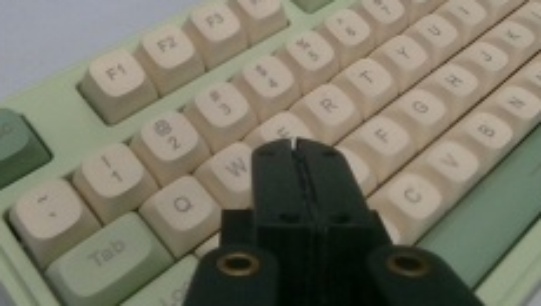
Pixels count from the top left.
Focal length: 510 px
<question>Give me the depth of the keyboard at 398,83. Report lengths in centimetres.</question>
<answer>Around 17.6 centimetres.</answer>
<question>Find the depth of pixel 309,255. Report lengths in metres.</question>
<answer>Maybe 0.074 metres.</answer>
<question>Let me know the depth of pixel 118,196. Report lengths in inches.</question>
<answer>Looks like 5.2 inches.</answer>
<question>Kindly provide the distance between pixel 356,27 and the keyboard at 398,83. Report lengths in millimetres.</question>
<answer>Best guess: 25 millimetres.</answer>
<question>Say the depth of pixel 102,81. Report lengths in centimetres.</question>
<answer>Pixel 102,81 sits about 14.8 centimetres away.</answer>
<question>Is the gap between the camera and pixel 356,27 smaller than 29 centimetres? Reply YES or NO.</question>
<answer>YES.</answer>
